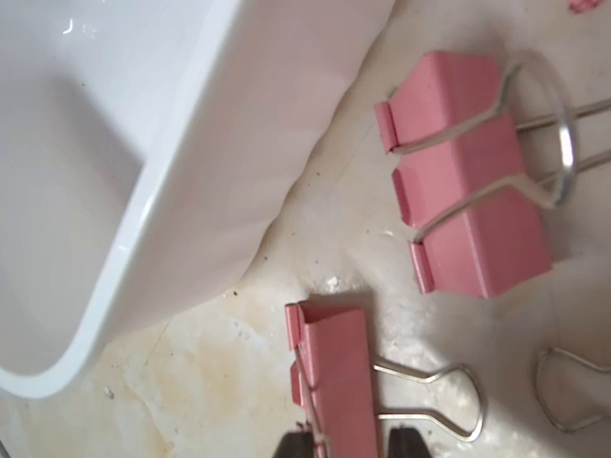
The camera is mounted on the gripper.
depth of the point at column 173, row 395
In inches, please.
7.6 in

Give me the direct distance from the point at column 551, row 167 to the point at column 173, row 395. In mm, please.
168 mm

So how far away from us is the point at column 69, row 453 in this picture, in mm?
247 mm

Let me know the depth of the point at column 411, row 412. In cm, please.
12.9 cm

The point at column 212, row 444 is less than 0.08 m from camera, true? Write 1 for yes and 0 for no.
0

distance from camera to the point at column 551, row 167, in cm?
10.1 cm

